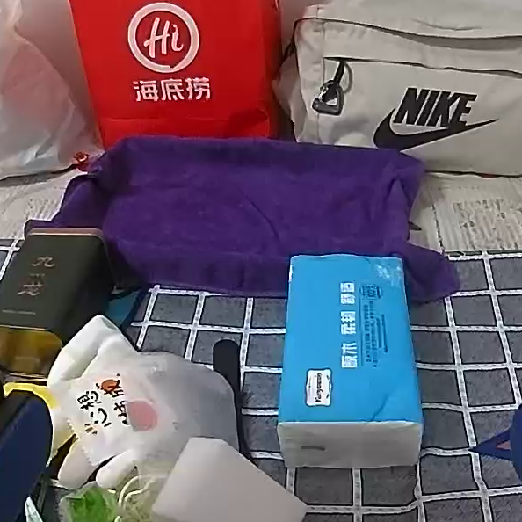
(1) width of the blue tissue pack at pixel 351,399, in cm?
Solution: 8.5 cm.
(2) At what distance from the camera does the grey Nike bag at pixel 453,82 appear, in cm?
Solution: 56.8 cm.
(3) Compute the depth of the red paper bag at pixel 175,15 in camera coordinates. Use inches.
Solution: 21.7 in.
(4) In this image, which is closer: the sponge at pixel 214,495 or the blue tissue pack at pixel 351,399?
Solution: The sponge.
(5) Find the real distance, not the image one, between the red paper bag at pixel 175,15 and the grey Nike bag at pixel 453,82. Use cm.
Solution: 31.8 cm.
